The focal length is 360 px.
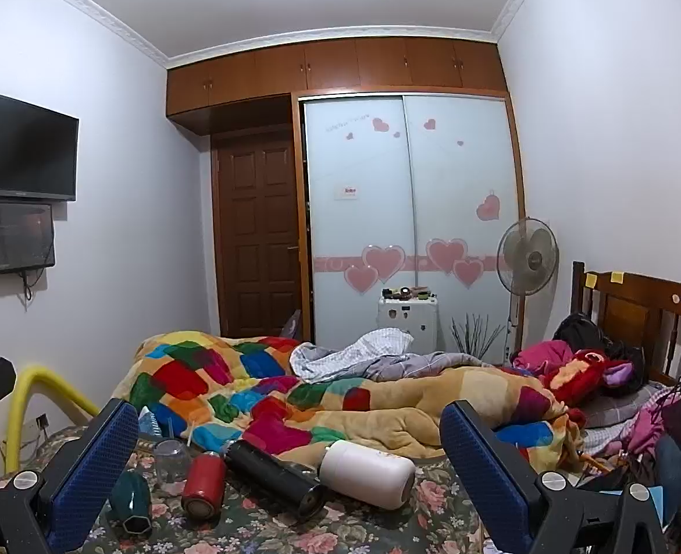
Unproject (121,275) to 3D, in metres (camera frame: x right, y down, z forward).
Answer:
(-1.281, -0.027, 1.839)

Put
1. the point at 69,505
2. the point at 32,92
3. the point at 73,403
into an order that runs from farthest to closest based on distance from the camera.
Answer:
the point at 73,403
the point at 32,92
the point at 69,505

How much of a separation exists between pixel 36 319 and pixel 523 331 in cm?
286.8

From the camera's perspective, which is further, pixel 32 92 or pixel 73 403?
pixel 73 403

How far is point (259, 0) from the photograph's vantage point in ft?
5.60

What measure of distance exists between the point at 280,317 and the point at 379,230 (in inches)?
48.83

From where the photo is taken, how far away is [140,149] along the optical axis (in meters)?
2.02

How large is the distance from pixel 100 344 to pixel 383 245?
5.996ft

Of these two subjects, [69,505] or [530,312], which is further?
[530,312]

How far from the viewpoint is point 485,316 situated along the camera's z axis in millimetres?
2311

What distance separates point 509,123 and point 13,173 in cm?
284.4

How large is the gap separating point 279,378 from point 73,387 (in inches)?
42.01

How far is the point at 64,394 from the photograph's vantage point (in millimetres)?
1219

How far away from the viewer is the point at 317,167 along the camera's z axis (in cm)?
234.7

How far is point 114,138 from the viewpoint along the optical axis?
1719mm

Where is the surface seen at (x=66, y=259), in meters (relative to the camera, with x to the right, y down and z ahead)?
(-1.304, -0.112, 1.367)

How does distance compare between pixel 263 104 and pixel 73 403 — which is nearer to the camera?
pixel 73 403

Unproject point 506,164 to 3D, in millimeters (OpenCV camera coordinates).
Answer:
(1164, -780, 2220)

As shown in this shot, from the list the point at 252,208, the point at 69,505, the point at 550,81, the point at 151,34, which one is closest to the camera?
the point at 69,505

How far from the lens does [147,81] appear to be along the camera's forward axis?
201.5cm

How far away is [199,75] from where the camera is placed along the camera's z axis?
2293 millimetres

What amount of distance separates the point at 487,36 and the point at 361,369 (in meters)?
2.55

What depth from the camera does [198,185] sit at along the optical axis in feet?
9.64
